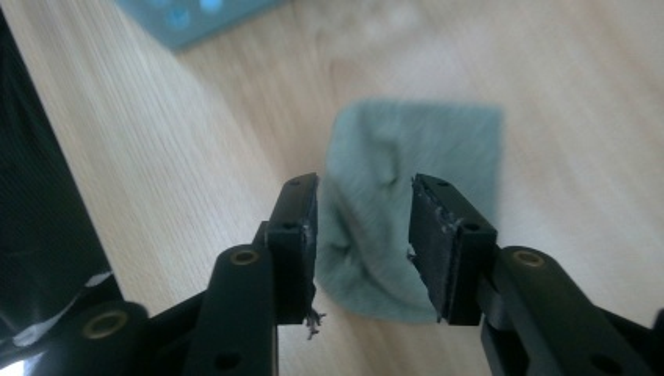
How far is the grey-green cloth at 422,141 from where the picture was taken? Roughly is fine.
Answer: 139 millimeters
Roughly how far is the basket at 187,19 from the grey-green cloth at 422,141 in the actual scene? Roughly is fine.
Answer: 106 millimeters
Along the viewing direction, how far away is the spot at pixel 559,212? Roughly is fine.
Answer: 143 millimeters
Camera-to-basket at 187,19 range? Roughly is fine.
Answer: 134 millimeters
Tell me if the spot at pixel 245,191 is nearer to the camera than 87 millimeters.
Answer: nope
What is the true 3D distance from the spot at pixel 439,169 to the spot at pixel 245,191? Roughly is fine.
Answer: 81 millimeters
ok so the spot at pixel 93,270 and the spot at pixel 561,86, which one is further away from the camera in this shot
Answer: the spot at pixel 93,270
